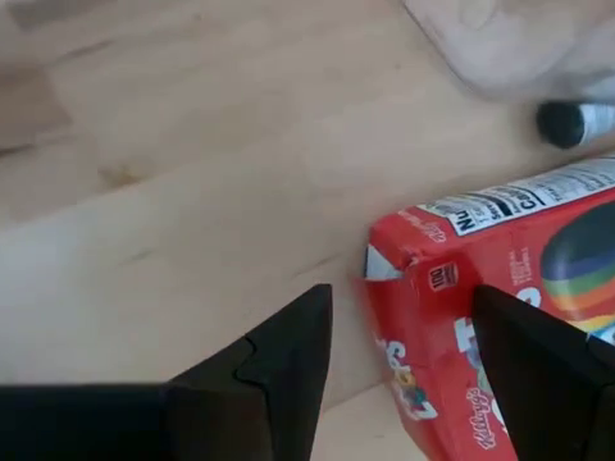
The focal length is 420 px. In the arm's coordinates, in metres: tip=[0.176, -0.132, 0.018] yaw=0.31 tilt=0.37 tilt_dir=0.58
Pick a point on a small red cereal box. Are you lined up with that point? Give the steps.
Small red cereal box: at (595, 269)
Going straight down, the gripper lands at: (405, 306)
Error right in the image ~ 0.054 m
Error up in the image ~ 0.008 m
Image right, in the arm's axes = (cos(yaw), sin(yaw)) = (cos(0.31), sin(0.31)) = (0.952, 0.305)
Image up, in the arm's axes = (-sin(yaw), cos(yaw)) = (-0.305, 0.952)
Move = error right * image right + error up * image up = 0.054 * (0.952, 0.305) + 0.008 * (-0.305, 0.952) = (0.049, 0.024) m
New position = tip + move = (0.176, -0.132) + (0.049, 0.024) = (0.225, -0.108) m
Length of the move = sqrt(0.049**2 + 0.024**2) = 0.055 m
Lined up (within 0.02 m)? 0.055 >= 0.02, so no
